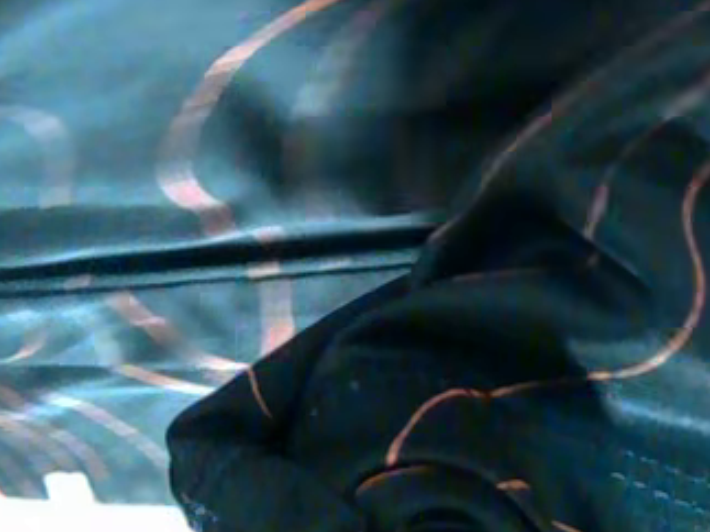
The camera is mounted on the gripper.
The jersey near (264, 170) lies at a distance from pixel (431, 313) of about 5.6 centimetres.
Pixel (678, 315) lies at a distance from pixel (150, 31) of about 9.4 centimetres.
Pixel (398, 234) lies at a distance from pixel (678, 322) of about 5.7 centimetres.
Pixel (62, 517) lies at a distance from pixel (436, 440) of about 18.4 centimetres.
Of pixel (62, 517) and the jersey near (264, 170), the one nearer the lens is the jersey near (264, 170).
